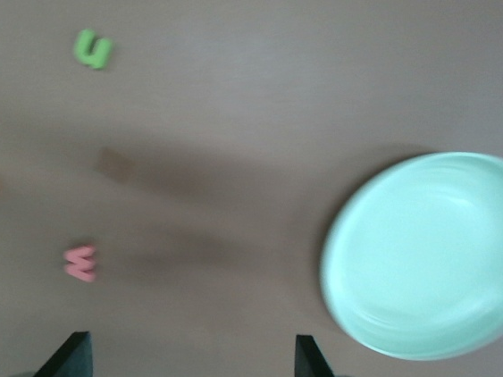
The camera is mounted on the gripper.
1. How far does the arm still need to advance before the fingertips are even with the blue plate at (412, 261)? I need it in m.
Approx. 0.158 m.
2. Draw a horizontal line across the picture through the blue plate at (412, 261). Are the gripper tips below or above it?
Below.
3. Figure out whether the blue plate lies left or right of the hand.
Right.
